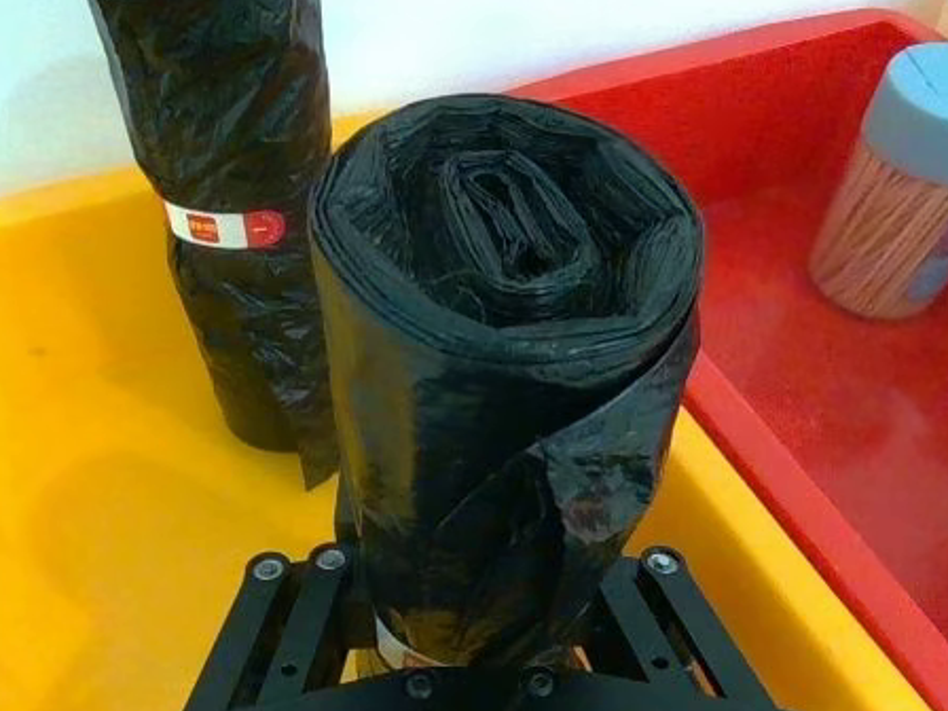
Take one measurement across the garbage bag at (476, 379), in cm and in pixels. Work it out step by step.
Actual span ≈ 4.3 cm
Endpoints: (333, 379), (684, 379)
Span in pixels = 684 - 333 = 351 px
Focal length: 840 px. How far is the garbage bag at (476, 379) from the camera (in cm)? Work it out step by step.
Depth = focal length · actual span / span in pixels = 840 · 4.3 / 351 = 10.3 cm
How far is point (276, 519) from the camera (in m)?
0.26
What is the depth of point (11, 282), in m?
0.26
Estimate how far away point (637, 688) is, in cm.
11.4
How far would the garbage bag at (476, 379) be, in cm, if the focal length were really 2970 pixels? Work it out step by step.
Depth = focal length · actual span / span in pixels = 2970 · 4.3 / 351 = 36.4 cm
